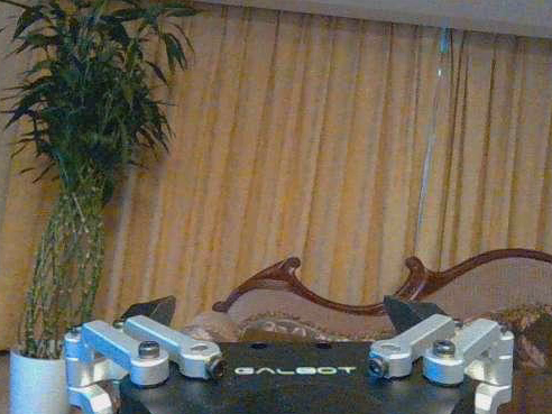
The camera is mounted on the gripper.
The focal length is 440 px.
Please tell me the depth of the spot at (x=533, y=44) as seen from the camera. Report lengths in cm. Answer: ~267.0 cm
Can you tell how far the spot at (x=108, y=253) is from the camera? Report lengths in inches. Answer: ~103.1 in
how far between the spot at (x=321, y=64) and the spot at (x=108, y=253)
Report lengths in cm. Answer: ~171.4 cm
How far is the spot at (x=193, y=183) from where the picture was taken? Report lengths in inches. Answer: ~104.0 in
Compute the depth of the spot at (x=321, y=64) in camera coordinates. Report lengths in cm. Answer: ~266.7 cm
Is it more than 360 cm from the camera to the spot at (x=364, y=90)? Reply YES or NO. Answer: NO
